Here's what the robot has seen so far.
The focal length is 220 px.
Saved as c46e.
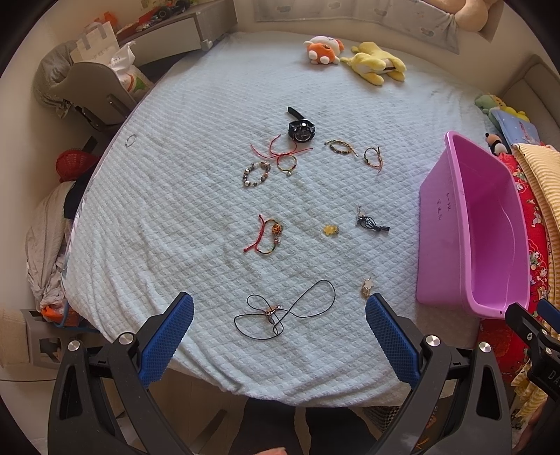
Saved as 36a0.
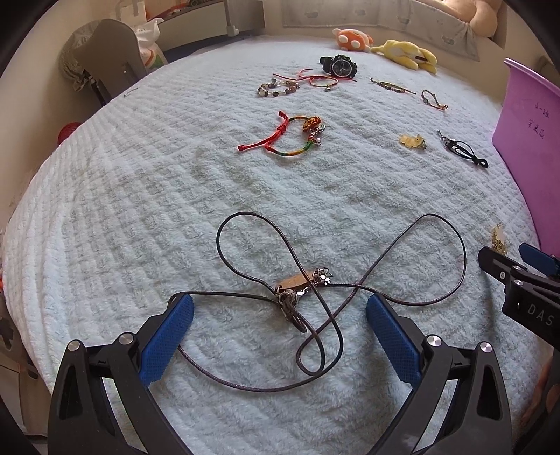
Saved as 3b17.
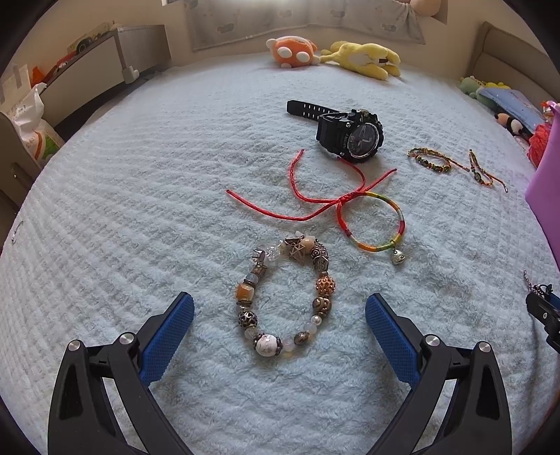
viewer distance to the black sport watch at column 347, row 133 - 17.0 cm
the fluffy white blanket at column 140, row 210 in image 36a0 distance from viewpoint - 14.9 cm
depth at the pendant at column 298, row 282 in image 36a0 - 11.2 cm
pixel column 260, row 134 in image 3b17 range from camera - 21.2 cm
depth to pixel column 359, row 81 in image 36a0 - 30.7 cm
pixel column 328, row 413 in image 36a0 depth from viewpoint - 7.4 cm
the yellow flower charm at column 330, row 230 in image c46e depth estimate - 43.1 cm
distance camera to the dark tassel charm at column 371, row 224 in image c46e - 43.4 cm
